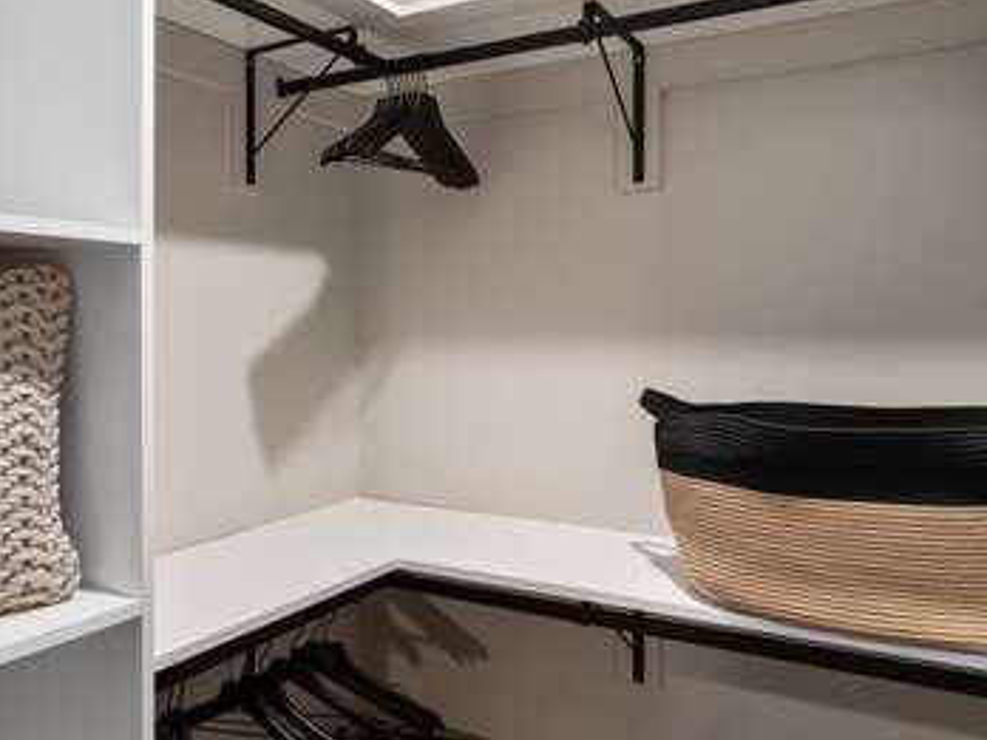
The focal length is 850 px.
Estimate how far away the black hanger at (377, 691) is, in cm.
152.1
